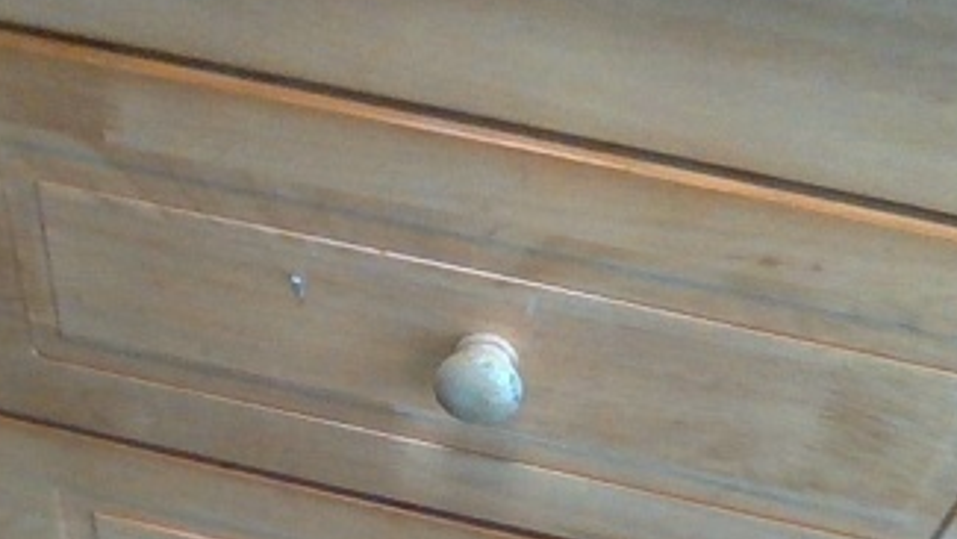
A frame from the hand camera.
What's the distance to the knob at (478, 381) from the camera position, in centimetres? It's about 32.8 centimetres away.
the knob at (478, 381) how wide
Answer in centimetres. Probably around 2.3 centimetres.
